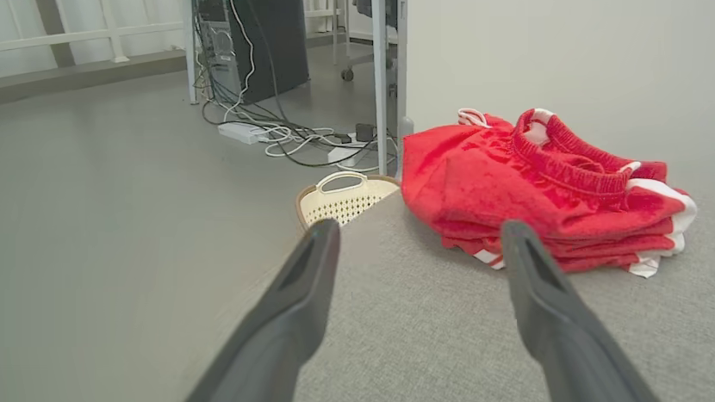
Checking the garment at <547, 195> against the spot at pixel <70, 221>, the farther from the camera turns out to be the spot at pixel <70, 221>.
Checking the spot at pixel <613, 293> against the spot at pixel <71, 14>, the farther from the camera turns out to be the spot at pixel <71, 14>.
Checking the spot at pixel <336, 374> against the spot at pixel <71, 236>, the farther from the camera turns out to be the spot at pixel <71, 236>.
